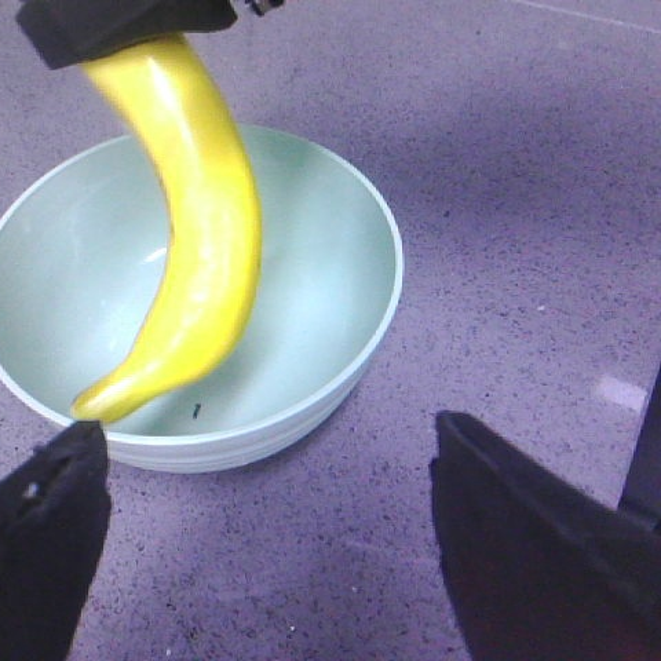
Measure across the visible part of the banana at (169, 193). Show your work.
Actual size: about 12.6 cm
Opposite edges: (164, 392), (174, 35)
Size in the image = sqrt((174 - 164)^2 + (392 - 35)^2) = 357 px
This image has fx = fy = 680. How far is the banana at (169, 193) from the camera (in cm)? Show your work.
Depth = focal length * actual size / size in the image = 680 * 12.6 / 357 = 24.0 cm
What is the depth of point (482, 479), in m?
0.093
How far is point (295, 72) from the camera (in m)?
0.572
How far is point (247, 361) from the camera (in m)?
0.376
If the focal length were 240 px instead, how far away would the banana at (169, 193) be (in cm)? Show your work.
Depth = focal length * actual size / size in the image = 240 * 12.6 / 357 = 8.5 cm
